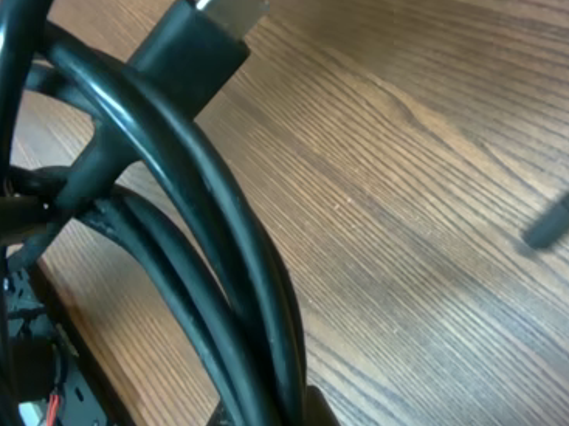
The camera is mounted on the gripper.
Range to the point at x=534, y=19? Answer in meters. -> The camera is 0.318 m from the point at x=534, y=19.
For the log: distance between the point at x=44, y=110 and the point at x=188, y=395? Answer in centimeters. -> Roughly 40.2 cm.
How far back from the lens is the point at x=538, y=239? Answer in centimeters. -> The depth is 29.6 cm.
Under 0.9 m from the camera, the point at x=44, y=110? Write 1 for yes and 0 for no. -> 1
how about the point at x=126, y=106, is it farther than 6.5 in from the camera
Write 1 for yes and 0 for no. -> 0
